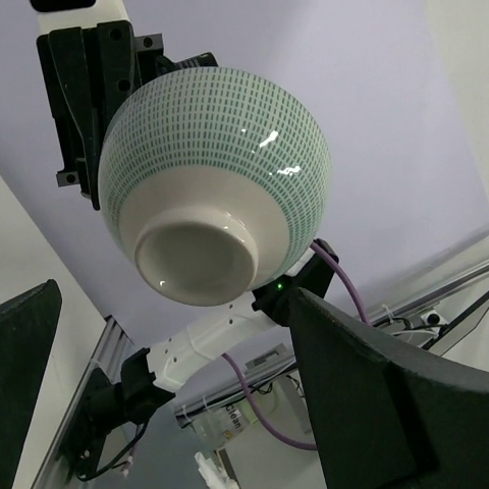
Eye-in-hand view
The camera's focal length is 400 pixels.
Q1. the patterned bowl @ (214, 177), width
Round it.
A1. 10 centimetres

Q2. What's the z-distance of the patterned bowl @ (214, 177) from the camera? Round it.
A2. 15 centimetres

